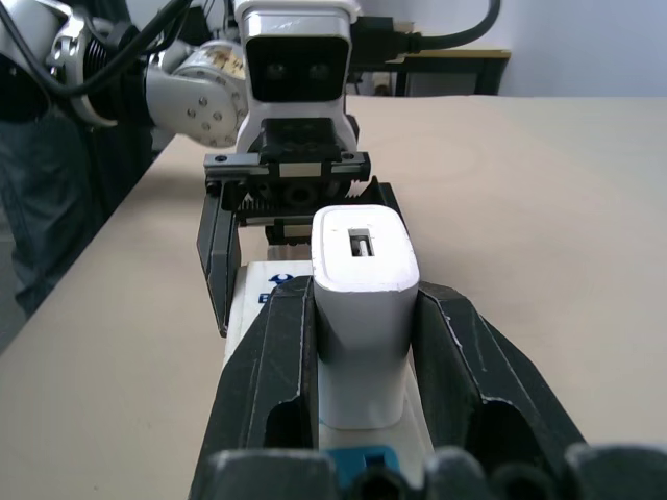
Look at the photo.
- Pixel (x=252, y=300) or pixel (x=399, y=385): which one is nearer the camera?
- Pixel (x=399, y=385).
- From the camera's point of view, is the white charger located at (x=364, y=260) or pixel (x=29, y=106) farther away?
- Pixel (x=29, y=106).
- Estimate how far from the lens pixel (x=239, y=150) is. (Unit: m)
- 0.205 m.
- how far is it pixel (x=188, y=52) to the white charger located at (x=364, y=260)
(Unit: m)
- 0.243 m.
- Which object lies further away from the lens, pixel (x=187, y=47) or pixel (x=360, y=384)?
- Pixel (x=187, y=47).
- Estimate the distance that separates pixel (x=239, y=150) and pixel (x=399, y=385). (Unit: m)
- 0.147 m.
- Taking depth into account, what's the distance between pixel (x=360, y=384) and pixel (x=187, y=47) (m)?
- 0.259 m.
- Range to pixel (x=188, y=52) (m)?
- 0.268 m.
